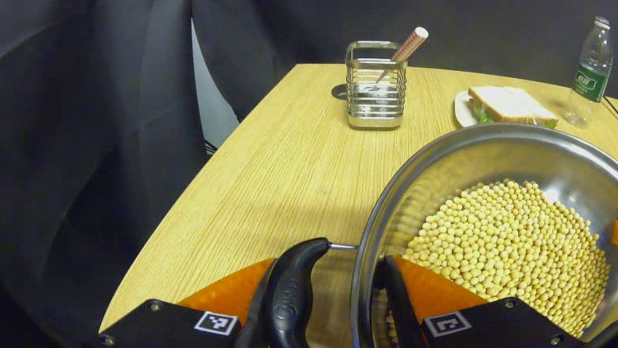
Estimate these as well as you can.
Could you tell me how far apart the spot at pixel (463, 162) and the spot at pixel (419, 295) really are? Approximately 11.7 cm
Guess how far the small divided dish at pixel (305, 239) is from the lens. I can't see the small divided dish here.
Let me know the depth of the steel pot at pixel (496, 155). Approximately 16.0 cm
